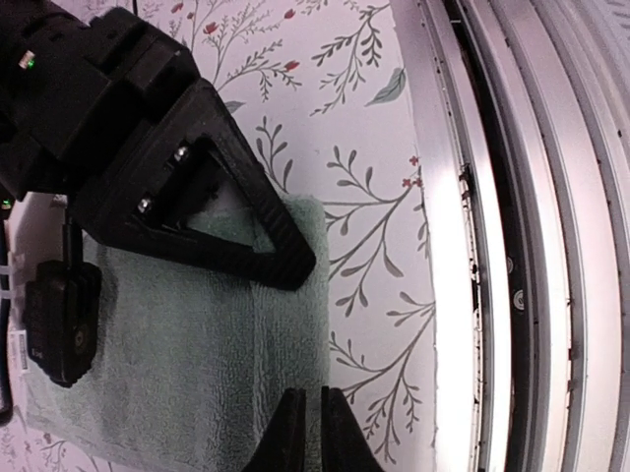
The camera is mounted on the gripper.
- what depth is point (103, 274) at
Use cm. Round it.
= 16
- how far point (259, 213) from point (537, 457)
Use cm. Round it.
= 16
- Say the depth of point (537, 457). Use cm. Round it.
= 10
- Give the depth of point (259, 213) relative to the camera. Use cm. Round it.
= 12
- Measure point (103, 274) to point (513, 274), straight line. Use cm. Round it.
= 20
- From the camera's point of view, is point (364, 305) more than 7 centimeters away?
= Yes
- distance from camera to point (513, 274) (cm)? Round it.
= 13
- Give me the direct distance from point (525, 393) to point (37, 318). Use cm. Round it.
= 21
